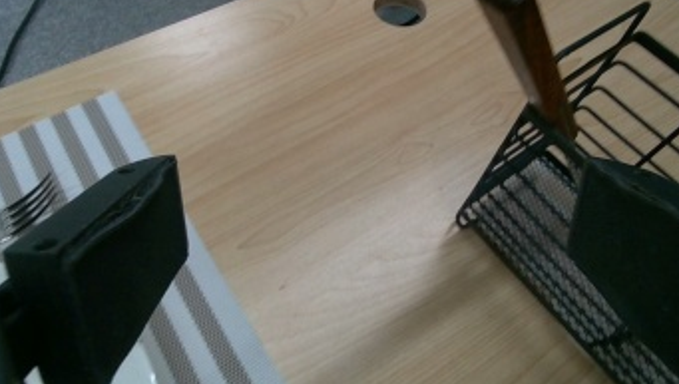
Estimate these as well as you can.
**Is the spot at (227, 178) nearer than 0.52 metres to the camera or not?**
yes

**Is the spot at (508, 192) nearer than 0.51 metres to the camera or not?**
yes

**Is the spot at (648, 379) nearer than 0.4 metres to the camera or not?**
yes

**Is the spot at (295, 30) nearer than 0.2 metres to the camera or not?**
no

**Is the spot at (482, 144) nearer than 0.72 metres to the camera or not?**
yes

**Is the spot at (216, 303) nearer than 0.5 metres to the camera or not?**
yes

